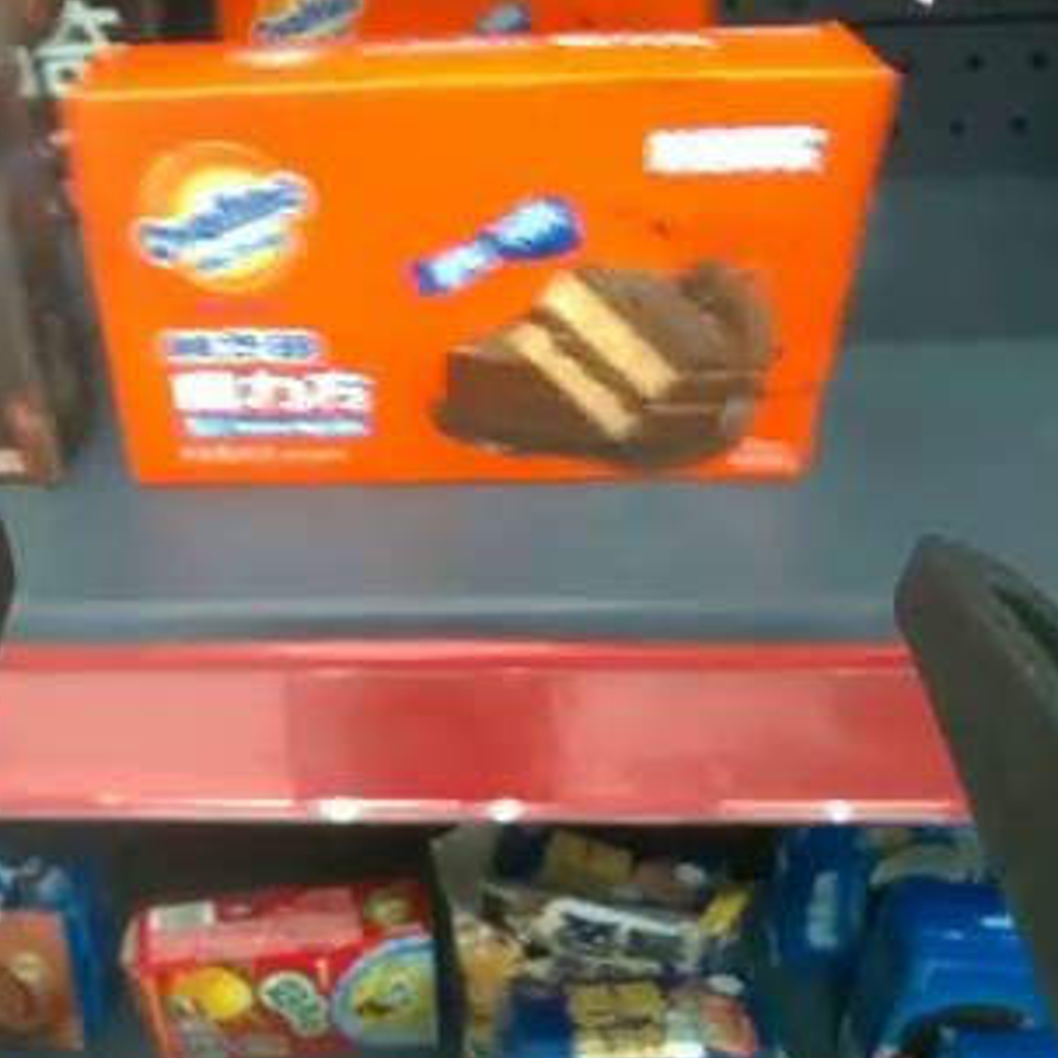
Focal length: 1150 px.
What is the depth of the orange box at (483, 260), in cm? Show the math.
True size ≈ 17.5 cm
Opposite edges: (94, 273), (858, 249)
Apparent size = √((858 − 94)² + (273 − 249)²) = 764 px
Depth = focal length × true size ÷ apparent size = 1150 × 17.5 ÷ 764 = 26.3 cm
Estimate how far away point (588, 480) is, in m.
0.296
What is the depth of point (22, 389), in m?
0.286
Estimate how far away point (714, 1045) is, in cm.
45.6
